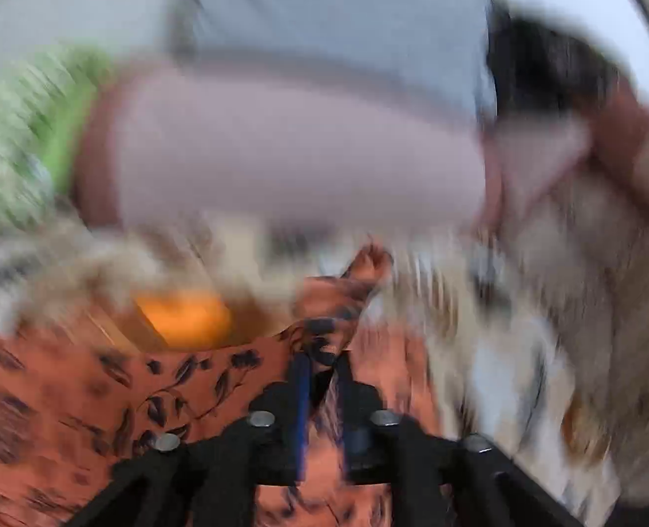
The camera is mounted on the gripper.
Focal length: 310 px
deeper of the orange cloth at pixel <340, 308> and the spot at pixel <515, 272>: The spot at pixel <515, 272>.
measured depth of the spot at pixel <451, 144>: 19.3 in.
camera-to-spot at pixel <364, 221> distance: 18.9 in.
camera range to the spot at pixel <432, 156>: 18.7 in.
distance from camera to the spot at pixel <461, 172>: 19.7 in.
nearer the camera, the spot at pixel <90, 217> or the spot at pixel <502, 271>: The spot at pixel <90, 217>.
